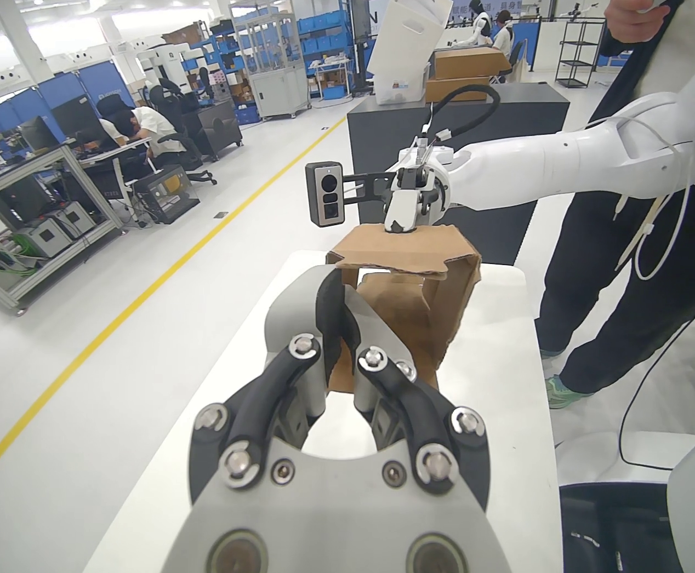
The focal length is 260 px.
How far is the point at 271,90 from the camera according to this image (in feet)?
15.653

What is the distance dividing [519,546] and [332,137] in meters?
4.295

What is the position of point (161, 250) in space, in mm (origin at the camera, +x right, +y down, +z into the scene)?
(-1615, -319, 2182)

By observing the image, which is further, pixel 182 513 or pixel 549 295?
pixel 549 295

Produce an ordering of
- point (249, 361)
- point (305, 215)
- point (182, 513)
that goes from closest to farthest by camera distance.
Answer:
point (182, 513), point (249, 361), point (305, 215)

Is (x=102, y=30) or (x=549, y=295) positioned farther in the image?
(x=102, y=30)

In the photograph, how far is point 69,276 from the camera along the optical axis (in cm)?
213.0

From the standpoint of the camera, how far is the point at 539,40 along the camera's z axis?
4565 mm

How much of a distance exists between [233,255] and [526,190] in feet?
6.491

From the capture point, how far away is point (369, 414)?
9.1 cm

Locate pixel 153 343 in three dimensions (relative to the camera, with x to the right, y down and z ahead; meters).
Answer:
(-1.130, 0.334, 1.447)

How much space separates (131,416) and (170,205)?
2133mm

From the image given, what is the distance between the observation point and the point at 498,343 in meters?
0.476

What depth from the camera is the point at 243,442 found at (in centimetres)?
6.1

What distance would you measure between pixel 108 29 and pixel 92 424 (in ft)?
23.570

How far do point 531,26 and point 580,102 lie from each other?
2.076m

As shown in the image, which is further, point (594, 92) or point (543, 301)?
point (594, 92)

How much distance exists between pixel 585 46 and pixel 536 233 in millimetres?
5346

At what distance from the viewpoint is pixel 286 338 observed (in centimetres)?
9.7

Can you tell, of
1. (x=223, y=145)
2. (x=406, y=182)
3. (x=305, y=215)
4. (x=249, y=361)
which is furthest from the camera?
(x=223, y=145)

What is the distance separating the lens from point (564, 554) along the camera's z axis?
519mm

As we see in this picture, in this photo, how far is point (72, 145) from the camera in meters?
2.068

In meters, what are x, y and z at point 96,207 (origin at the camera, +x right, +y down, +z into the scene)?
(-2.491, -0.783, 2.383)
